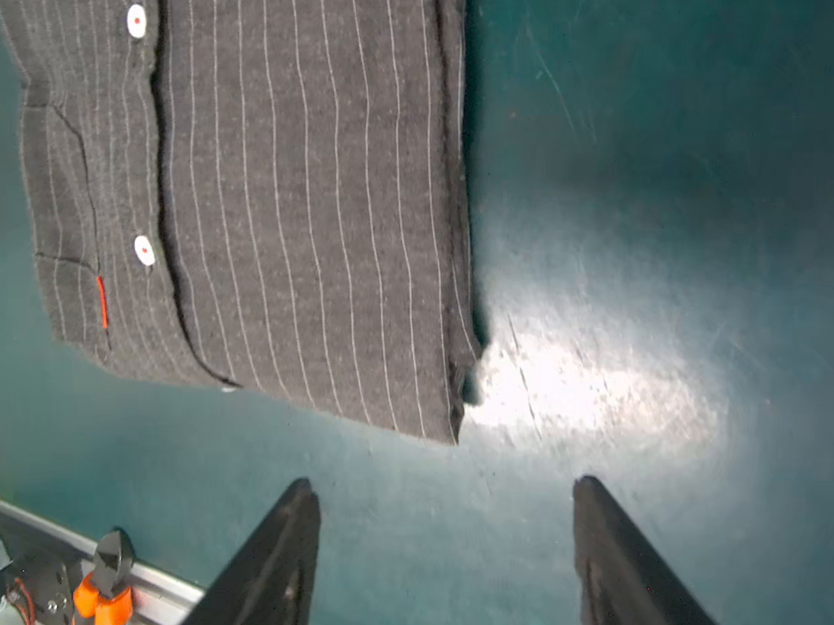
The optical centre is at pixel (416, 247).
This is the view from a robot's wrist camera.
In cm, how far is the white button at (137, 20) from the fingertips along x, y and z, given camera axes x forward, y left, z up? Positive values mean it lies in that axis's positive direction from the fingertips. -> (9.0, 11.7, 13.6)
